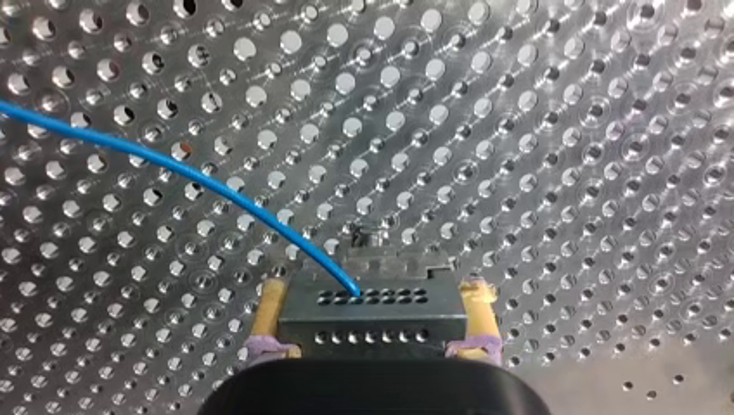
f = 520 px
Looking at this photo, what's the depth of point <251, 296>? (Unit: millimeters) 280 mm or so.
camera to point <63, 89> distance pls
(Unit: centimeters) I'd estimate 22.8 cm.
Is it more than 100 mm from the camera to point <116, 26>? Yes
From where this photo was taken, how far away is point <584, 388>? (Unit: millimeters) 315 mm.
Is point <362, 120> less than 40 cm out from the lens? Yes
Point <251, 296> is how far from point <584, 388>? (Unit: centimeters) Around 20.5 cm.
